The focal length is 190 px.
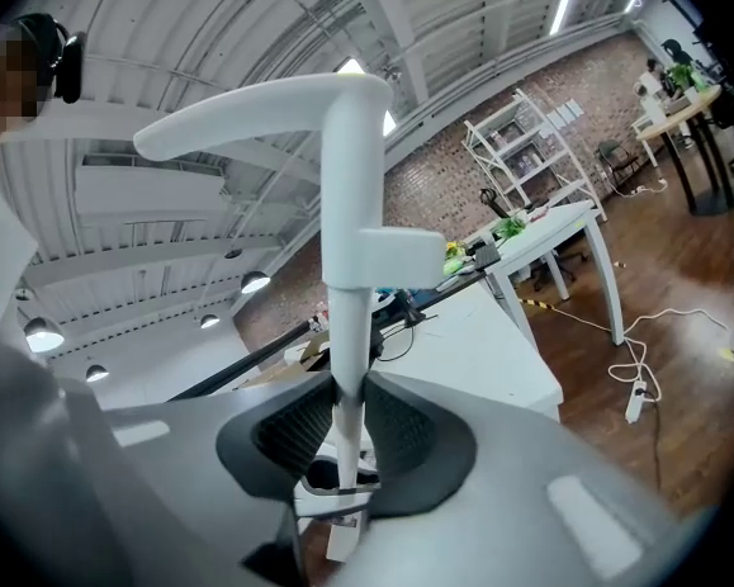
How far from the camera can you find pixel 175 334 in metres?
3.92

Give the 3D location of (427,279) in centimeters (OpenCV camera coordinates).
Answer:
(2.5, -0.6, 7.8)

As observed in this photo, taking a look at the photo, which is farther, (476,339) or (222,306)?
(222,306)

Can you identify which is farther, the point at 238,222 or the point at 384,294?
the point at 238,222

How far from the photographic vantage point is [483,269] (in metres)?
0.82

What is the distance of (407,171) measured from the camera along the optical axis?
2786 millimetres

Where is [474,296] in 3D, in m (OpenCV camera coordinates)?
(0.368, 0.013, 0.617)

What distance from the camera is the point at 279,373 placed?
1.731ft

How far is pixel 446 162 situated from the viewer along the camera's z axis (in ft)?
8.35

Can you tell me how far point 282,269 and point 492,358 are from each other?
460.8cm

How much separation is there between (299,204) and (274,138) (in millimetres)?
1396

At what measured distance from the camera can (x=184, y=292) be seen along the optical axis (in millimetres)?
3327

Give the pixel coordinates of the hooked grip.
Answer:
(268, 114)

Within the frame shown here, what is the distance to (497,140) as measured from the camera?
5.897ft

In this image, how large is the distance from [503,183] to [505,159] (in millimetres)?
364

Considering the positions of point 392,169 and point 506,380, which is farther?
point 392,169

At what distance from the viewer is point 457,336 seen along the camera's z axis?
467 millimetres

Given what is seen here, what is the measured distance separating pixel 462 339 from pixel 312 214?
3.60 metres
